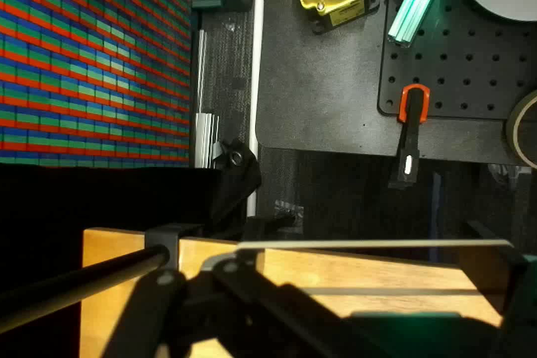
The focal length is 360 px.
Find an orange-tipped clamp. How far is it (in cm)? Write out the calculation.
Pixel: (413, 112)
Edges: (402, 186), (417, 84)
Apparent size = √((417 − 402)² + (186 − 84)²) = 103 px
True size ≈ 13.6 cm
Distance from the camera = focal length × true size ÷ apparent size = 360 × 13.6 ÷ 103 = 47.5 cm
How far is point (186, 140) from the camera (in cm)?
194.9
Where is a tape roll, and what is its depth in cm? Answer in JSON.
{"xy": [516, 130], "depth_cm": 44.1}
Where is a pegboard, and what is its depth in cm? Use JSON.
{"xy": [491, 65], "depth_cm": 45.8}
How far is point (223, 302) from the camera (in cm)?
10.9
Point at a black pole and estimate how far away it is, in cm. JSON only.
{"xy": [99, 278], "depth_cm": 42.9}
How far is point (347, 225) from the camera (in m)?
1.62
